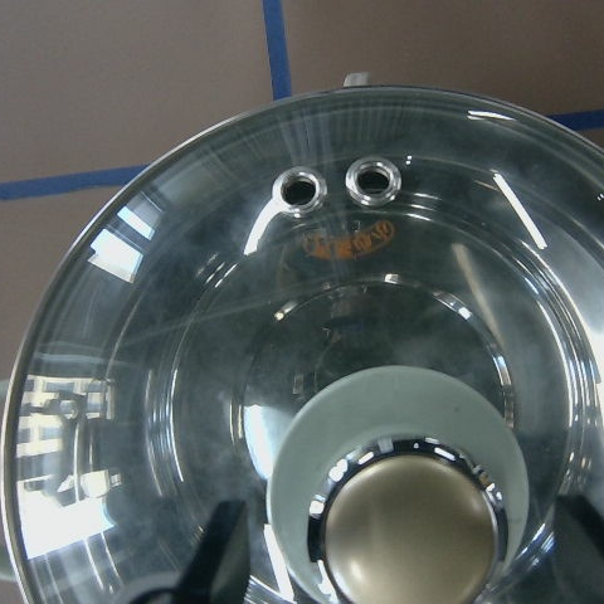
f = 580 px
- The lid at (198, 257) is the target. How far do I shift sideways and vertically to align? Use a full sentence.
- Before approaching the lid at (198, 257), the arm must first move 0.07 meters left and 0.07 meters up.
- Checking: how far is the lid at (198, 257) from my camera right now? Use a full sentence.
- The camera sees the lid at (198, 257) at a depth of 0.21 meters.
